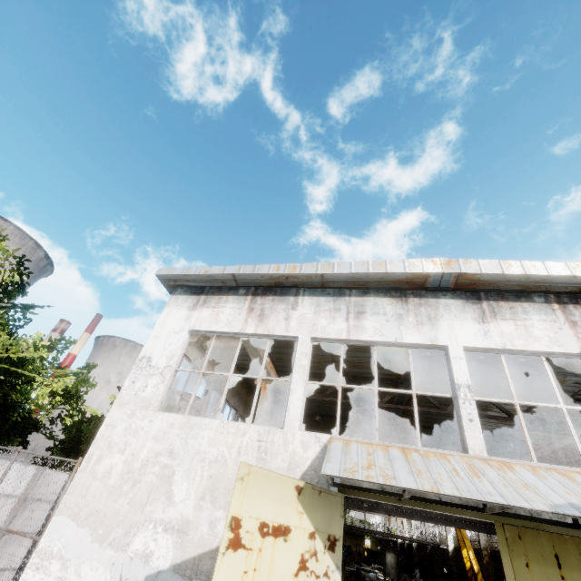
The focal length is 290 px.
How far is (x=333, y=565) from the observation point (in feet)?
17.3

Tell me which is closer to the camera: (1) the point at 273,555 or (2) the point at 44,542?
(1) the point at 273,555

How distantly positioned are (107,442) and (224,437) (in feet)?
10.5

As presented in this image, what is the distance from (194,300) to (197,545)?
674cm

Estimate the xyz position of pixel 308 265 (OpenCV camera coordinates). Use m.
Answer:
(0.59, -0.84, 9.73)

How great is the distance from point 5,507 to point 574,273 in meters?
18.9

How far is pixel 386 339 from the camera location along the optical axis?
8242 millimetres

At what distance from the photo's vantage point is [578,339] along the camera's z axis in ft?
24.2

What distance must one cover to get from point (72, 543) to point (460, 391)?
942 centimetres

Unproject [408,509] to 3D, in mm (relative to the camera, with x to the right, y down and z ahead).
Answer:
(2479, 4622, 6125)

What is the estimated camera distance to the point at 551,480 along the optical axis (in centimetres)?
522

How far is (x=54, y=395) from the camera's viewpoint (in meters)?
14.0

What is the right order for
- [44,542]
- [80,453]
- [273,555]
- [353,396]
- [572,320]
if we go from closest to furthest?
[273,555] → [44,542] → [572,320] → [80,453] → [353,396]

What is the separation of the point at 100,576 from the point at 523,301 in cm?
1209

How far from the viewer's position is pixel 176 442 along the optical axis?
24.1 ft

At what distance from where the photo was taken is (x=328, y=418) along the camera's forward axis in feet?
70.3

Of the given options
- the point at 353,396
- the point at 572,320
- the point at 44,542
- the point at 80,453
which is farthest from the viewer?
the point at 353,396

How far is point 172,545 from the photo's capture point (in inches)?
237

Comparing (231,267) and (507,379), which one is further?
(231,267)

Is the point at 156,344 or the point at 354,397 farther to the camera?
the point at 354,397

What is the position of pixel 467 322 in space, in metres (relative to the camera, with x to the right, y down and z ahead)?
(4.98, 0.90, 8.16)

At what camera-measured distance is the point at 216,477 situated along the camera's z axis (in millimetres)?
6703

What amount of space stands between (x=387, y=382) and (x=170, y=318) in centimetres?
1119
